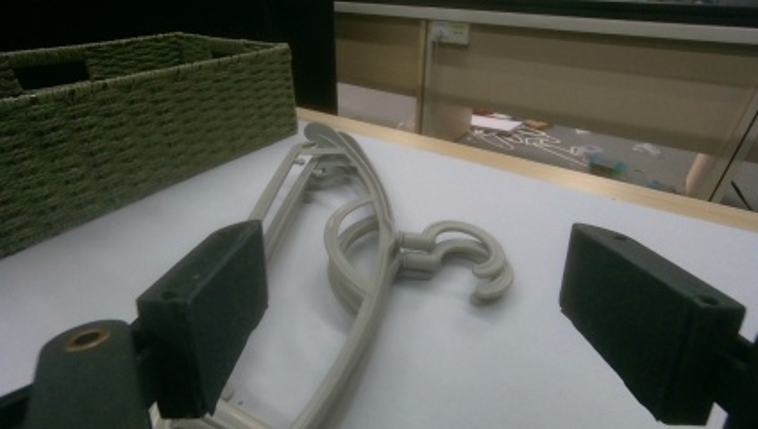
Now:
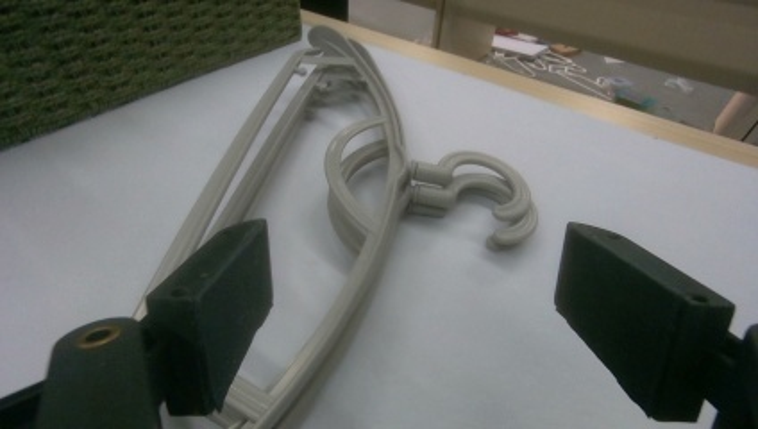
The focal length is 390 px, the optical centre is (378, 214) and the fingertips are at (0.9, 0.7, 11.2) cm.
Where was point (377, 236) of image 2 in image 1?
[372, 296]
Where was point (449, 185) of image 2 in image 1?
[433, 250]
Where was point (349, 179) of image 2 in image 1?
[346, 250]
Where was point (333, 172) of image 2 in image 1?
[332, 244]
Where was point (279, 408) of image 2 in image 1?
out of view
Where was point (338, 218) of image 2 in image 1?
[338, 284]
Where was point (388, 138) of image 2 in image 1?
[378, 213]
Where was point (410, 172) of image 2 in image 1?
[398, 241]
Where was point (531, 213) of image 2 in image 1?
[507, 269]
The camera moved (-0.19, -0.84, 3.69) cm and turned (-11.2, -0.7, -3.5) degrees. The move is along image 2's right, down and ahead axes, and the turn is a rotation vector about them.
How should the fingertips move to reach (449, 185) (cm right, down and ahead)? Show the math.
Match in image 1: (433, 250)
Lens distortion: small
Without the rotation = (433, 250) rotated by (11.2, 0.7, 3.5) degrees = (438, 177)
Shift in x = 438 - 449 = -11 px
Pixels from centre = 438 - 378 = 60 px
Depth = (focal length * move right - pixels from centre * move ahead) / shift = (390 * (-0.19) - 60 * 3.69) / (-11) = (-74.1 - 221.4) / (-11) = -295.5 / (-11) = 26.9 cm
Right of the camera = (x - centre x) * depth / focal length = (449 - 378) * 26.9 / 390 = 4.9 cm
Down from the camera = (y - centre y) * depth / focal length = (185 - 214) * 26.9 / 390 = -2.0 cm
From the fingertips = (right, down, depth) - fingertips = (4.9, -2.0, 26.9) - (0.9, 0.7, 11.2) = (4.0, -2.7, 15.7) cm
Between the fingers? no
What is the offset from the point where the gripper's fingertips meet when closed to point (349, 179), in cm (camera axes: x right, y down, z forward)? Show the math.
Match in image 1: (346, 250)
Lens distortion: small
Without the rotation = (346, 250) rotated by (11.2, 0.7, 3.5) degrees = (351, 172)
Shift in y = 172 - 179 = -7 px, too small to triangulate
Depth by eye ≈ 27.6 cm
Right of the camera = (x - centre x) * depth / focal length = (349 - 378) * 27.6 / 390 = -2.1 cm
Down from the camera = (y - centre y) * depth / focal length = (179 - 214) * 27.6 / 390 = -2.5 cm
From the fingertips = (right, down, depth) - fingertips = (-2.1, -2.5, 27.6) - (0.9, 0.7, 11.2) = (-3.0, -3.2, 16.4) cm
Between the fingers? no
